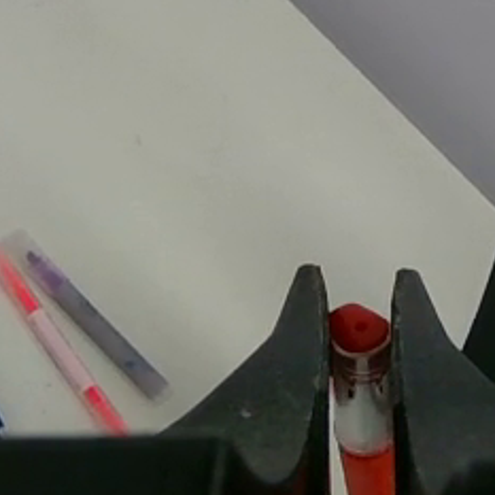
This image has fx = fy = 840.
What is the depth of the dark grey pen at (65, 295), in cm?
44.9
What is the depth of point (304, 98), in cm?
70.1
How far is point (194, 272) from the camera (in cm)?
50.2
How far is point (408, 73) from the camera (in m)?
0.84
